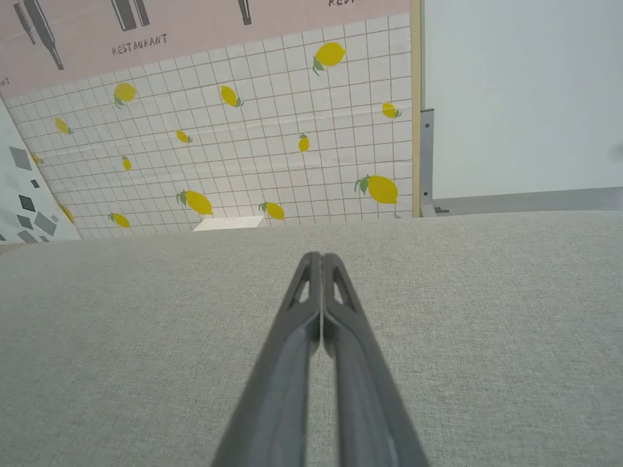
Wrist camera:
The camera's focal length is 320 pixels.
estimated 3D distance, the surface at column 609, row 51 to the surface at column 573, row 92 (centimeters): 11.6
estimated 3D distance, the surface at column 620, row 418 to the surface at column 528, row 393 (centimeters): 4.6
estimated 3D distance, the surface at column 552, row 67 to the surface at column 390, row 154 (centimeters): 48.1
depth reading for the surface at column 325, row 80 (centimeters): 78.1
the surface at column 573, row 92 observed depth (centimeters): 83.9
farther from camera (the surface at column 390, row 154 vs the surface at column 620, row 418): surface at column 390, row 154
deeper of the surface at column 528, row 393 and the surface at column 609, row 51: surface at column 609, row 51
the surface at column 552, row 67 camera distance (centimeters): 82.0
